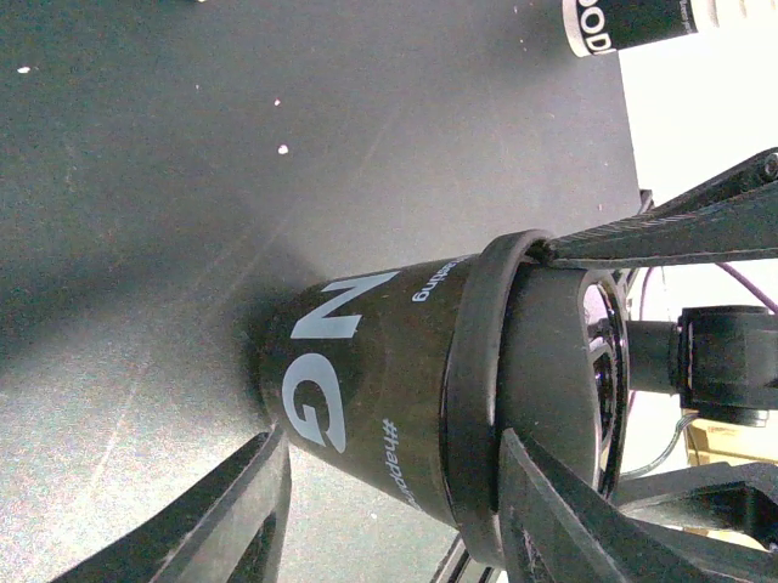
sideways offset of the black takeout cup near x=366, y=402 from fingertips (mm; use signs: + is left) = 7
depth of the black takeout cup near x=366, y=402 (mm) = 120
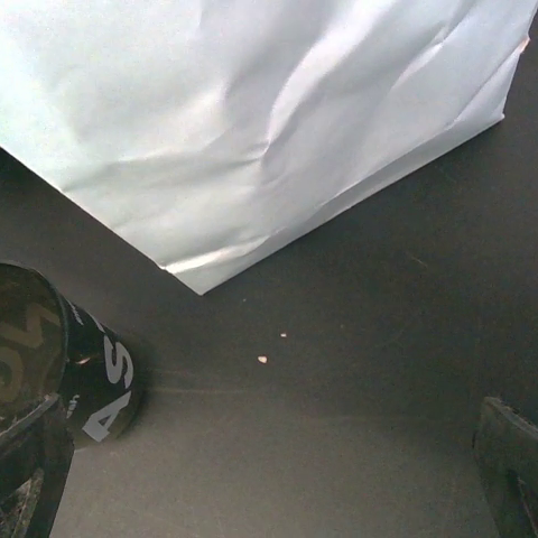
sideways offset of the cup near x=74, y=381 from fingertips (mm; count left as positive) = 76
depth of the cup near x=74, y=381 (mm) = 170
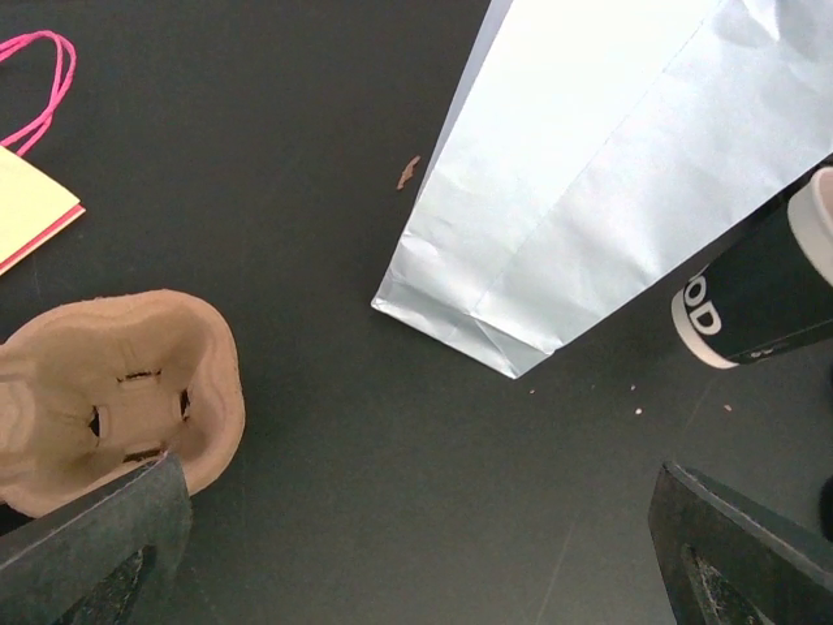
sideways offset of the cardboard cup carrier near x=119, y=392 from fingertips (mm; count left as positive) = 164
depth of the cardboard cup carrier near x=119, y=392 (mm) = 272
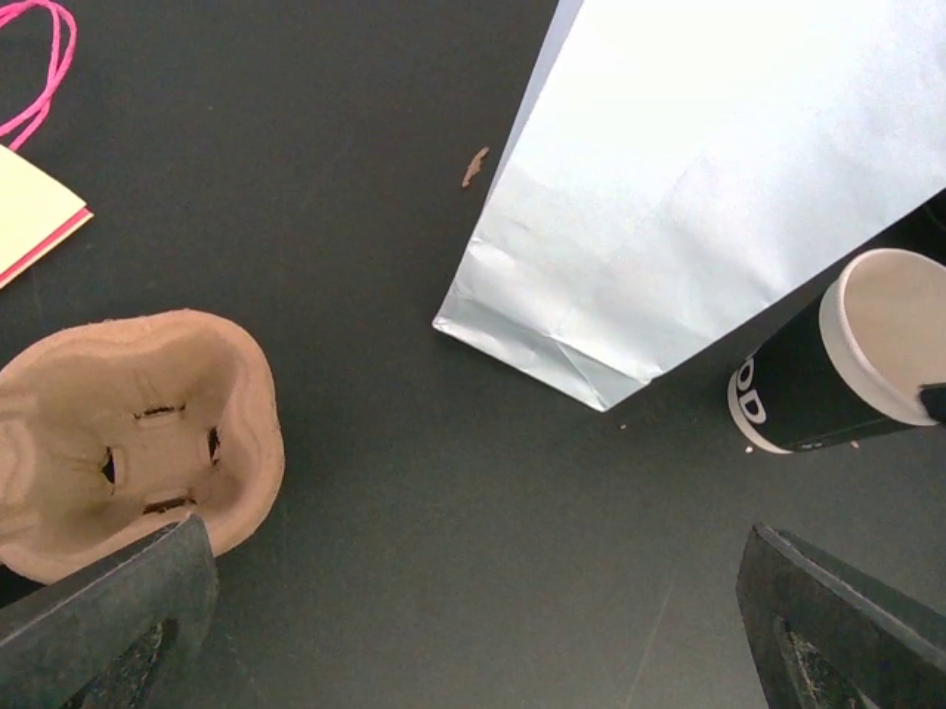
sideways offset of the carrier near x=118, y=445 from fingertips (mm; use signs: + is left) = 163
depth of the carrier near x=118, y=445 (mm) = 259
